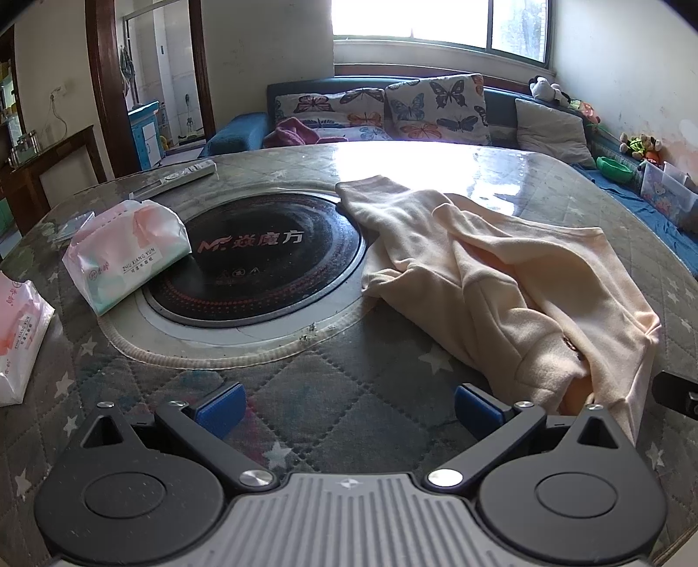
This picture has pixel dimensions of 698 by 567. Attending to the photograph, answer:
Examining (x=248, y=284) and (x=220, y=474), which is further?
(x=248, y=284)

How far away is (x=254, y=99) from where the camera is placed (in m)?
1.617

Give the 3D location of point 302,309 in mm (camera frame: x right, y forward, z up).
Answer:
(-37, 247, -2)

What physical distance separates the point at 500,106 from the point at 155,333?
2.223 m

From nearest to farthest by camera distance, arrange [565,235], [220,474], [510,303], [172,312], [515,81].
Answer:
[220,474]
[510,303]
[172,312]
[565,235]
[515,81]

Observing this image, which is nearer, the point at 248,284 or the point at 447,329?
the point at 447,329

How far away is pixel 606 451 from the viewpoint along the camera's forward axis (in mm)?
56

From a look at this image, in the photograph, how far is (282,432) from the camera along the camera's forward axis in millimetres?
169

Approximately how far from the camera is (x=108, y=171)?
1.722 m

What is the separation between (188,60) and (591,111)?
4.419 m

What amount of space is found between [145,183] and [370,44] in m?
2.345

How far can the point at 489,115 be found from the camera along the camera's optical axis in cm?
166.8

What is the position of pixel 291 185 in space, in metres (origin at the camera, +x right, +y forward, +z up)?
(-0.082, 0.419, 0.167)

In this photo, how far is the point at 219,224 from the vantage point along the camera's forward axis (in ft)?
1.148

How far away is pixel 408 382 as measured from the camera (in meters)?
0.192

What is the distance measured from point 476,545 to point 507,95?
2325mm

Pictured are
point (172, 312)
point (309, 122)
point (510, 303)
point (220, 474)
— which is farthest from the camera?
point (309, 122)

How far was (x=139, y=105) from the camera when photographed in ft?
8.261

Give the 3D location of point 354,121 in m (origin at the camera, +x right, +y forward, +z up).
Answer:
(0.021, 1.574, 1.017)

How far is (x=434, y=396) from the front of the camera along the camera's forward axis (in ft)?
0.602

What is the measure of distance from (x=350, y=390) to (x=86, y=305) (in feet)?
0.922

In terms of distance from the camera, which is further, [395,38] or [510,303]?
[395,38]

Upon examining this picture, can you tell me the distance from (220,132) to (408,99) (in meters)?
1.047
